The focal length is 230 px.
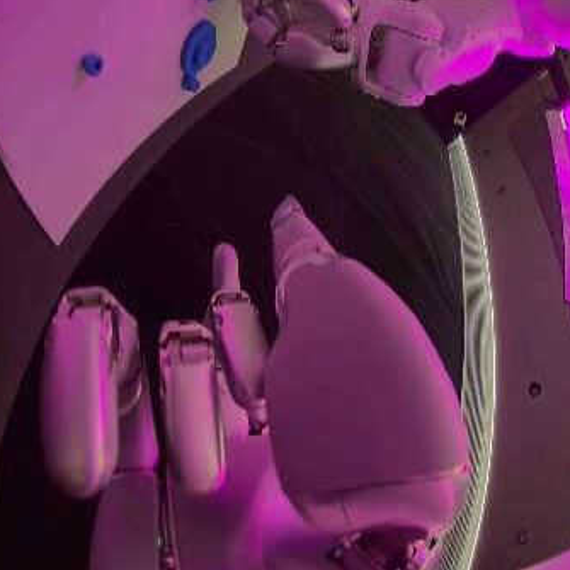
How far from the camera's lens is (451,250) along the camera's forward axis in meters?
1.425

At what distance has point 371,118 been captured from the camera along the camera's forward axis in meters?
1.272

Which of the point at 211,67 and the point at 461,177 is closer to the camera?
the point at 211,67

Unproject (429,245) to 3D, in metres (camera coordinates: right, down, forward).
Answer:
(0.879, -0.199, 1.234)

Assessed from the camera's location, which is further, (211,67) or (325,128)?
(325,128)

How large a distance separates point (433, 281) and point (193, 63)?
1365 millimetres

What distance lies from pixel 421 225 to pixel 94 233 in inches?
58.49

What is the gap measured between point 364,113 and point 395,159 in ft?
0.982

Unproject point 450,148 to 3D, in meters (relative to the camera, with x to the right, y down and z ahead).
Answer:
(1.907, -1.287, 2.097)

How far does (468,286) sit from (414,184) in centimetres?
76.2

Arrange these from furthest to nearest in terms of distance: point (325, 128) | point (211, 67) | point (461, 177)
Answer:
point (461, 177) > point (325, 128) > point (211, 67)

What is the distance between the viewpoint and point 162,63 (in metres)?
0.192

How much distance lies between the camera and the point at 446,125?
2048mm

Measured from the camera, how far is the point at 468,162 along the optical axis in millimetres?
1821

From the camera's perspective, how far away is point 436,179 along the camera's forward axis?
1.609 meters

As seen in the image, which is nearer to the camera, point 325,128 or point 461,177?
point 325,128

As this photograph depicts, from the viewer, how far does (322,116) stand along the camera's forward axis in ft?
3.263

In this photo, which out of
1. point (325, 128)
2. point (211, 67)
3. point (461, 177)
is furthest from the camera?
point (461, 177)

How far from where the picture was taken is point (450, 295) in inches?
49.48

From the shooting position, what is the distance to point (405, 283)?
1.013 metres

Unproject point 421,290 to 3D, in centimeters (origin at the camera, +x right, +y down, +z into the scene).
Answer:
(71.0, 1.6, 107.7)

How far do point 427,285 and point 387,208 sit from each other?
413mm

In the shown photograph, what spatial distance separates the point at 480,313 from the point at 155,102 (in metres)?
1.912
